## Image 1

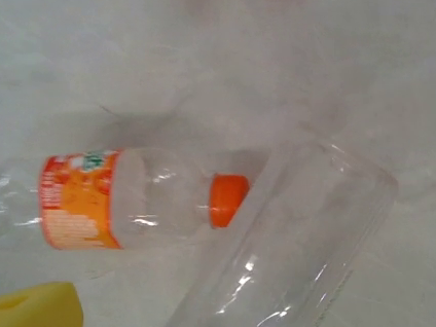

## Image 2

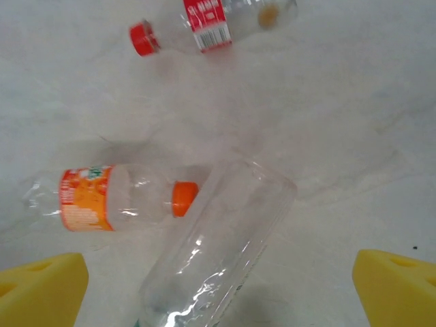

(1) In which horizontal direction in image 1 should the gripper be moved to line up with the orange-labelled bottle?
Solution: Left.
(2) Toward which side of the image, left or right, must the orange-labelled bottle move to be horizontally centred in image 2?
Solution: Right.
